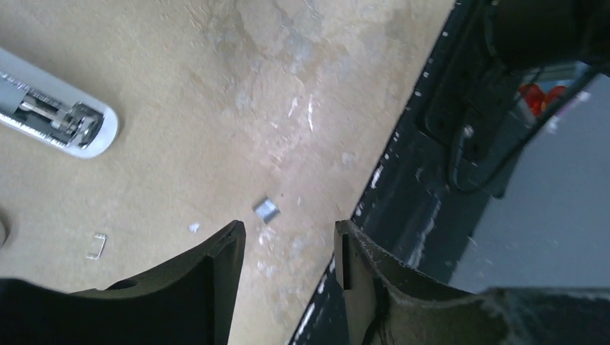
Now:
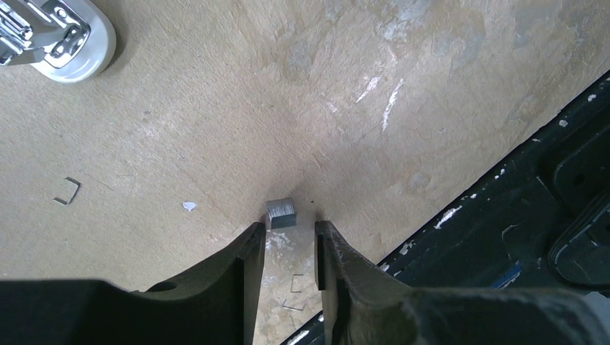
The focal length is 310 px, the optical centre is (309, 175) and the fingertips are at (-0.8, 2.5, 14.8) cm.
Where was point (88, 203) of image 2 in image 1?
[114, 250]
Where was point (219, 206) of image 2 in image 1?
[217, 220]
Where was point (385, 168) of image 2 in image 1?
[322, 155]
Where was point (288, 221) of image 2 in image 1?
[272, 216]
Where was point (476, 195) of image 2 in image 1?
[389, 156]
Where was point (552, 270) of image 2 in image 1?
[456, 189]
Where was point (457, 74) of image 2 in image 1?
[343, 82]
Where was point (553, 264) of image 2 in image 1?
[455, 185]
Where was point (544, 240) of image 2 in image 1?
[443, 171]
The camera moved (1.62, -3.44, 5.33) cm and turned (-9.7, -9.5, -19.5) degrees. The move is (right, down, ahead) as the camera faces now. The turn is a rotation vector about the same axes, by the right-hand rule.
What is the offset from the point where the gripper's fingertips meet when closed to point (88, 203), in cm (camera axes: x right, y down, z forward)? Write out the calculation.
Match in image 1: (114, 250)
Lens distortion: small
Without the rotation = (114, 250) rotated by (9.7, 9.5, 19.5) degrees = (176, 139)
Shift in x = 176 - 88 = 88 px
Pixels from centre = 176 - 309 = -133 px
Depth = (focal length × move right - pixels from centre × move ahead) / shift = (310 × 1.62 - (-133) × 5.33) / 88 = (502.2 - (-708.89)) / 88 = 1211.09 / 88 = 13.8 cm
Right of the camera ≈ -10.0 cm
Down from the camera ≈ 1.2 cm
From the fingertips = (right, down, depth) - fingertips = (-10.0, 1.2, 13.8) - (-0.8, 2.5, 14.8) = (-9.2, -1.3, -1.0) cm
Would the fingertips close on that exact spot? no
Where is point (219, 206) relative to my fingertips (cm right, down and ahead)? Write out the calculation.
Match in image 1: (217, 220)
Lens distortion: small
Without the rotation = (217, 220) rotated by (9.7, 9.5, 19.5) degrees = (270, 144)
Shift in y = 144 - 206 = -62 px
Pixels from centre = 144 - 175 = -31 px
Depth = (focal length × move down - pixels from centre × move ahead) / shift = (310 × (-3.44) - (-31) × 5.33) / (-62) = (-1066.4 - (-165.23)) / (-62) = -901.17 / (-62) = 14.5 cm
Right of the camera = (x - centre x) × depth / focal length = (219 - 309) × 14.5 / 310 = -4.2 cm
Down from the camera = (y - centre y) × depth / focal length = (206 - 175) × 14.5 / 310 = 1.4 cm
From the fingertips = (right, down, depth) - fingertips = (-4.2, 1.4, 14.5) - (-0.8, 2.5, 14.8) = (-3.4, -1.1, -0.3) cm
Would the fingertips close on that exact spot? maybe
